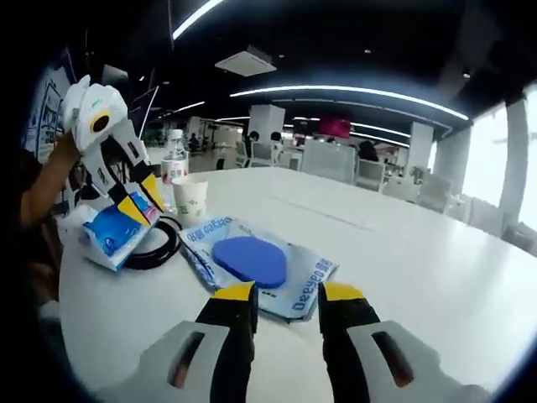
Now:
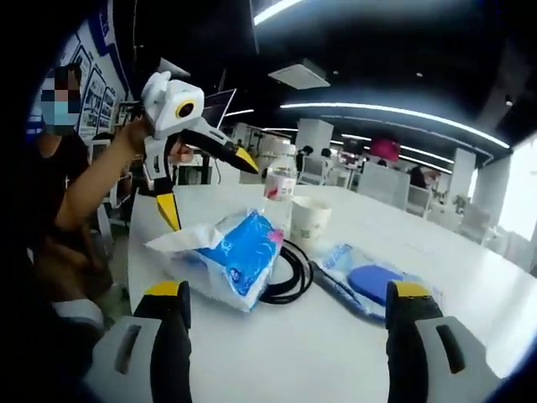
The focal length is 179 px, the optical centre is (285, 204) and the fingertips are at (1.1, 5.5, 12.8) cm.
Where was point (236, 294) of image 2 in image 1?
[104, 255]
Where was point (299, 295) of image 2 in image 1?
[163, 261]
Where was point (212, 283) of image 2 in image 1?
[92, 249]
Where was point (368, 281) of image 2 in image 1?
[229, 252]
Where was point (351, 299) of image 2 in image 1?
[201, 268]
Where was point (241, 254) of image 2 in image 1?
[113, 226]
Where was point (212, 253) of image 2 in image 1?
[91, 226]
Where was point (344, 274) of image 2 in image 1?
[210, 245]
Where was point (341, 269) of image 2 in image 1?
[208, 240]
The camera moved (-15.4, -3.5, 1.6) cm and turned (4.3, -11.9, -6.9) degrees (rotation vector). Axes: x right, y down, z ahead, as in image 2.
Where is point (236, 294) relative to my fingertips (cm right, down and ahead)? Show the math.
Same point in image 1: (104, 255)
Lens distortion: too large to triangulate
Depth ≈ 14.6 cm
Right of the camera ≈ -4.6 cm
Down from the camera ≈ 8.4 cm
From the fingertips = (right, down, depth) − fingertips = (-4.6, 8.4, 14.6) − (1.1, 5.5, 12.8) = (-5.7, 2.9, 1.8) cm
If I closed now, would that point be between the fingertips? no
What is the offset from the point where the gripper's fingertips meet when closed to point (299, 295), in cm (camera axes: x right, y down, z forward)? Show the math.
Same point in image 1: (163, 261)
Lens distortion: too large to triangulate
Depth ≈ 19.6 cm
Right of the camera ≈ 1.6 cm
Down from the camera ≈ 11.1 cm
From the fingertips = (right, down, depth) − fingertips = (1.6, 11.1, 19.6) − (1.1, 5.5, 12.8) = (0.5, 5.6, 6.8) cm
If I closed now, would that point be between the fingertips? no
